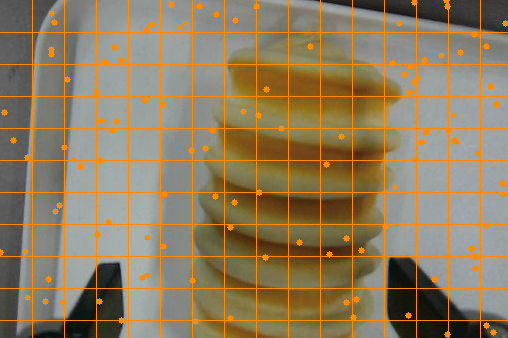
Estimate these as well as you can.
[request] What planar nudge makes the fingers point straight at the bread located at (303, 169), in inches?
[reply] Correction is 0.5 inches right and 1.7 inches up.
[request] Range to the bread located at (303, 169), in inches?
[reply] Roughly 5.3 inches from the viewpoint.
